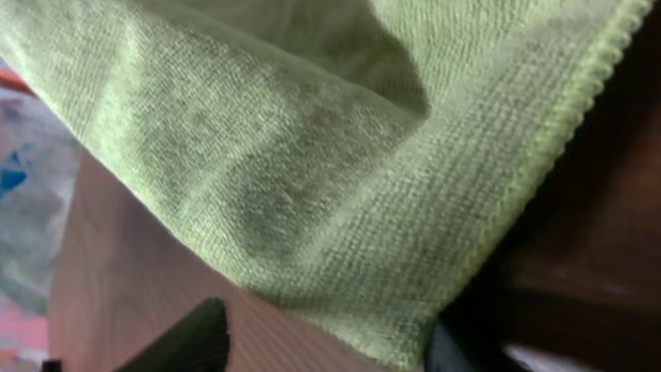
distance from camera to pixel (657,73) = 74 millimeters
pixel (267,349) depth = 155 millimeters
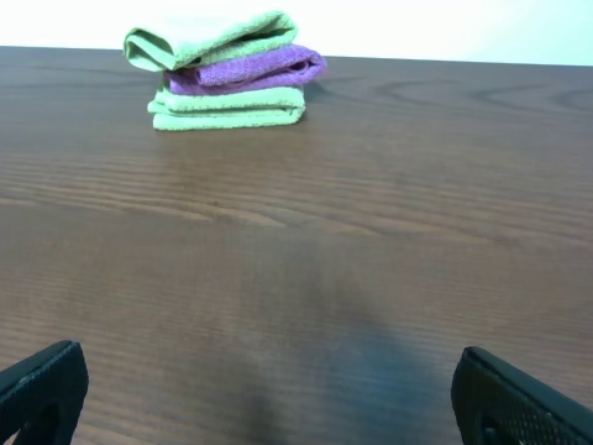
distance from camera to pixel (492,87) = 509 millimeters
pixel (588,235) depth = 328 millimeters
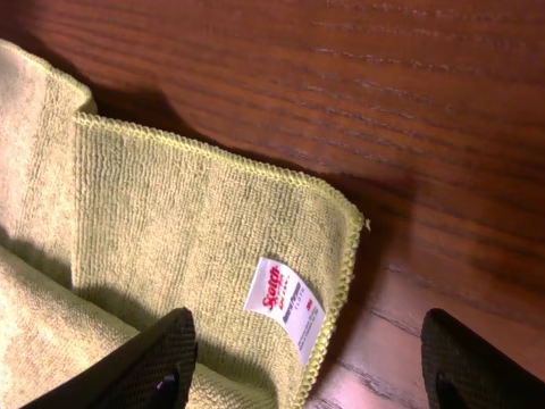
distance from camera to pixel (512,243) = 104 millimeters
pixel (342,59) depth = 128 millimeters
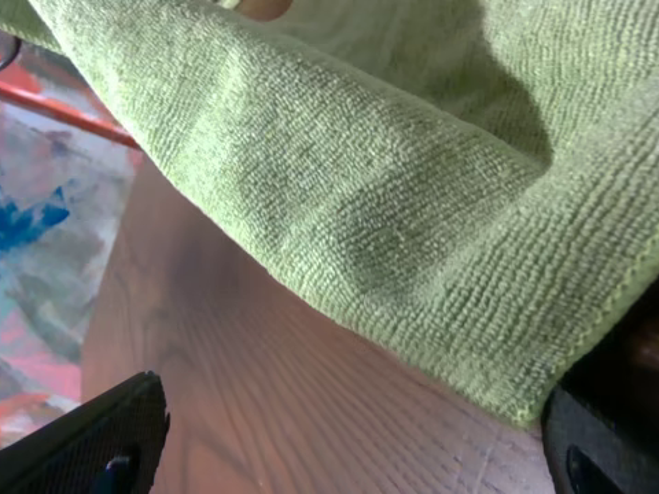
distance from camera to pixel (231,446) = 226 millimeters
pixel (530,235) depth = 87 millimeters
